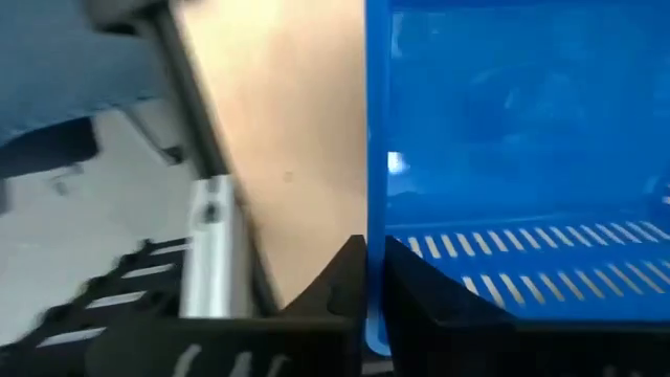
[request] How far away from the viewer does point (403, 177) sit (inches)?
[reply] ~5.6 inches
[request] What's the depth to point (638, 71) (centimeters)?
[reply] ~12.5 centimeters
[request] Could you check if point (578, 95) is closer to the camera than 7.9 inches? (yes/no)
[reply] yes
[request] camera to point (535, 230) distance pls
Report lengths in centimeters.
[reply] ~14.7 centimeters
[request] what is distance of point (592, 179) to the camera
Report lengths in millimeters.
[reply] ~142 millimeters
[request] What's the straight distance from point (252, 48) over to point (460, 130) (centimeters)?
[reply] ~8.9 centimeters
